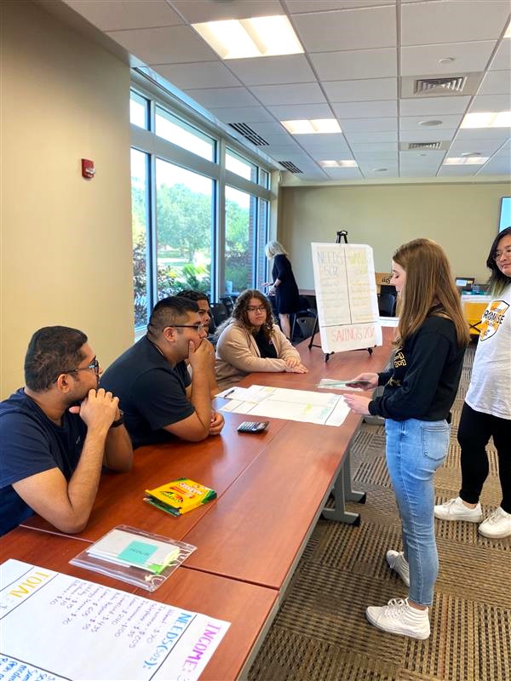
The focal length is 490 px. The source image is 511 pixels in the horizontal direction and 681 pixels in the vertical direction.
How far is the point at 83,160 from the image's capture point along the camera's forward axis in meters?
3.70

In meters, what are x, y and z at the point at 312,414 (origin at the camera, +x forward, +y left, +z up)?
(2.13, -0.25, -0.32)

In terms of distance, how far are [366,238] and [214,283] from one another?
3.75m

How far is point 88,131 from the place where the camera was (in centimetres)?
376

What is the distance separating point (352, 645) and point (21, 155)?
3.23 meters

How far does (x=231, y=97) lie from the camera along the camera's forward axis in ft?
14.8

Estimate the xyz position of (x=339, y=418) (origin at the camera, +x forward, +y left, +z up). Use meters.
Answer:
(2.07, -0.35, -0.33)

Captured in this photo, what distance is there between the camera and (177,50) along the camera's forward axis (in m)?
3.47

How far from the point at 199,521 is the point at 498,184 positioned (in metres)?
9.13

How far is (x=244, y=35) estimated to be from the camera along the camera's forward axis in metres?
3.29

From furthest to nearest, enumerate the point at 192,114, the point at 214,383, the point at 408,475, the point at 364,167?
the point at 364,167, the point at 192,114, the point at 214,383, the point at 408,475

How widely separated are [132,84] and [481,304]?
18.4ft

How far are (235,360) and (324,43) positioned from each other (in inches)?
86.3

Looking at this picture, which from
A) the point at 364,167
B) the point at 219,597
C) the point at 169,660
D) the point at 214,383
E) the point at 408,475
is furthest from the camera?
the point at 364,167

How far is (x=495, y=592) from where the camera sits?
6.88ft

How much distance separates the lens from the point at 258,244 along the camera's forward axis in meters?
9.21

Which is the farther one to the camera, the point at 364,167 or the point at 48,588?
the point at 364,167

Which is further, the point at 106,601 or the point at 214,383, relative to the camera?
the point at 214,383

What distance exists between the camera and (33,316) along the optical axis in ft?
10.9

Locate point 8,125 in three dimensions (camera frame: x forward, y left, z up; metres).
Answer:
(3.01, 1.51, 1.32)

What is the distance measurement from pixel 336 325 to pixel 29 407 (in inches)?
86.5

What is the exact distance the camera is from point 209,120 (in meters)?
6.24
